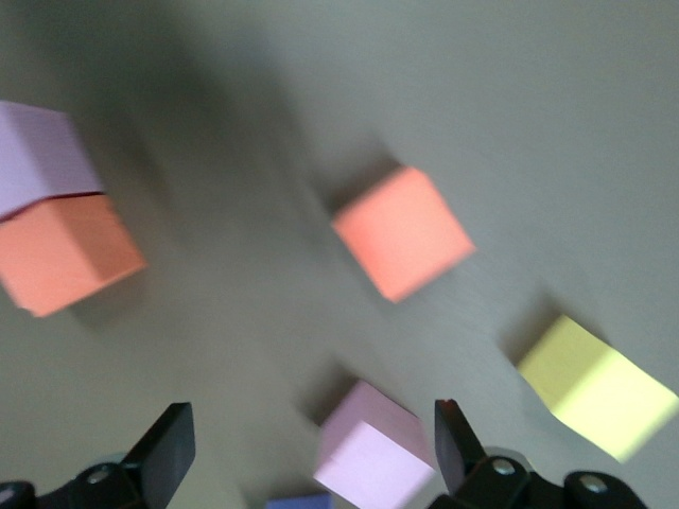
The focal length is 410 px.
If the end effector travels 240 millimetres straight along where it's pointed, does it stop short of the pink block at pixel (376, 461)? no
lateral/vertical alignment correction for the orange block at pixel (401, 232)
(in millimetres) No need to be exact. right by 48 millimetres, then up by 64 millimetres
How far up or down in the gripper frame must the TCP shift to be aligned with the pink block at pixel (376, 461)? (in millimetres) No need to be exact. down by 99 millimetres
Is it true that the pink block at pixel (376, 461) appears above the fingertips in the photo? no
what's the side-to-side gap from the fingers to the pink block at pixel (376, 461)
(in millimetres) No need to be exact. right by 36 millimetres
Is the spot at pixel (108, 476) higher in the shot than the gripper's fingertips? no
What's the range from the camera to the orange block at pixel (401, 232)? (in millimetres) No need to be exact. 250 millimetres
